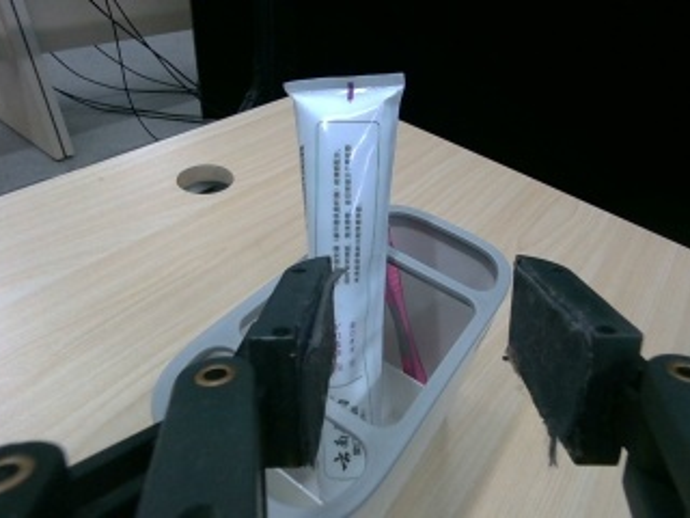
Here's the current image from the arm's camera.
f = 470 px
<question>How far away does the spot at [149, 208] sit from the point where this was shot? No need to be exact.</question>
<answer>around 16 inches</answer>
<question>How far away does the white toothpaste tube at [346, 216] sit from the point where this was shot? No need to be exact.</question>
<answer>around 7 inches</answer>
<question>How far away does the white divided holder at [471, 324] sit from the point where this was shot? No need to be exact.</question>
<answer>around 7 inches</answer>
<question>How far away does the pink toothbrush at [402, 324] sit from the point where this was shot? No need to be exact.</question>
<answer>around 9 inches</answer>
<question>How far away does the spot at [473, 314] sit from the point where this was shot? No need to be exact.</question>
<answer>around 7 inches</answer>
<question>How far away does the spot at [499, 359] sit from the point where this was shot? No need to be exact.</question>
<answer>around 12 inches</answer>
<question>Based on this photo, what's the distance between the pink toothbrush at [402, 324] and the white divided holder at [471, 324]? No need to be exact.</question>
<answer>around 2 inches</answer>
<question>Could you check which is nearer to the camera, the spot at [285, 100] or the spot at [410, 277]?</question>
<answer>the spot at [410, 277]</answer>
